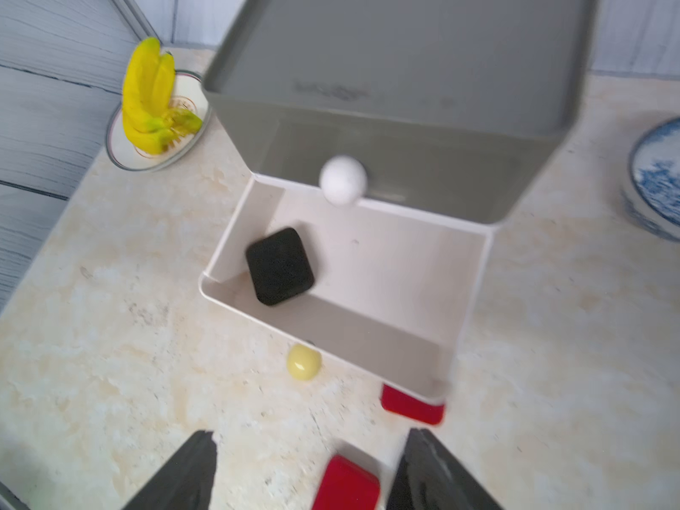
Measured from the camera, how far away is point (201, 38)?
0.53m

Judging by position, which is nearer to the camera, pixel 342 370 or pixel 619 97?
pixel 342 370

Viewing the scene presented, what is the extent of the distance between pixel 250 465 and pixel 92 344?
0.28 m

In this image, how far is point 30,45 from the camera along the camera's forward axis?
0.42 m

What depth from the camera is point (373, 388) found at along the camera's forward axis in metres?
0.30

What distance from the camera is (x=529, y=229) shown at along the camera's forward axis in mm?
338

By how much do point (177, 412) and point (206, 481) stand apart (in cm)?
30.6

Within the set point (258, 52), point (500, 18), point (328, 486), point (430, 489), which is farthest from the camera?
point (328, 486)

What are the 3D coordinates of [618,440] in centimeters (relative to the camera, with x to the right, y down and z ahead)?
(23.9, 15.0, 26.3)

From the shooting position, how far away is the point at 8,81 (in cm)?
40.2

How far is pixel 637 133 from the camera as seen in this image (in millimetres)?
362

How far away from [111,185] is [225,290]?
38.9 centimetres

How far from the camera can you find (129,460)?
11.87 inches

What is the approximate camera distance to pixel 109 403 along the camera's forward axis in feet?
1.08

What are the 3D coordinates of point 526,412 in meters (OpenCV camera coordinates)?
(0.172, 0.137, 0.277)

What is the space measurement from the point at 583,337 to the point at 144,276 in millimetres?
525

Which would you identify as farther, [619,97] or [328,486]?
[619,97]

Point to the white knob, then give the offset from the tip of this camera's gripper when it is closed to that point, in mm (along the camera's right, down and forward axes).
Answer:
(343, 178), offset (10, -98, 81)
